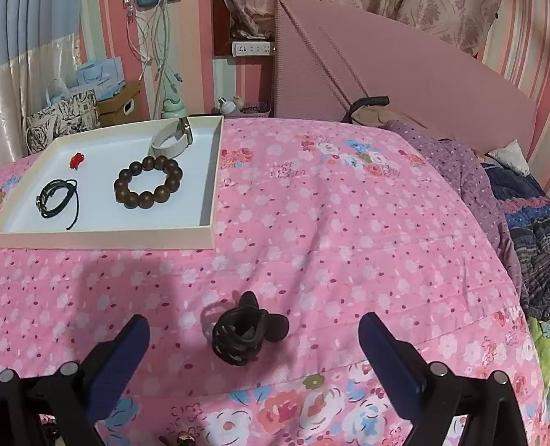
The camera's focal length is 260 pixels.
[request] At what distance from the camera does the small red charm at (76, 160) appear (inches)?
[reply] The z-distance from the camera to the small red charm at (76, 160) is 12.8 inches.
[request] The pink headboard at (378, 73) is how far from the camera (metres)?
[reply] The pink headboard at (378, 73) appears at a camera distance of 0.873 metres.
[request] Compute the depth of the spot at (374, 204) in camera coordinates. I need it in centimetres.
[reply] The distance between the lens and the spot at (374, 204) is 30.7 centimetres.
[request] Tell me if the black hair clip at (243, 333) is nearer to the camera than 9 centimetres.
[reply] no
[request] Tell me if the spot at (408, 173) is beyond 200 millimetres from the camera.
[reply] yes
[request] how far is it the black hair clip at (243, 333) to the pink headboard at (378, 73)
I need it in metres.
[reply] Straight-line distance, the black hair clip at (243, 333) to the pink headboard at (378, 73): 1.085 metres.
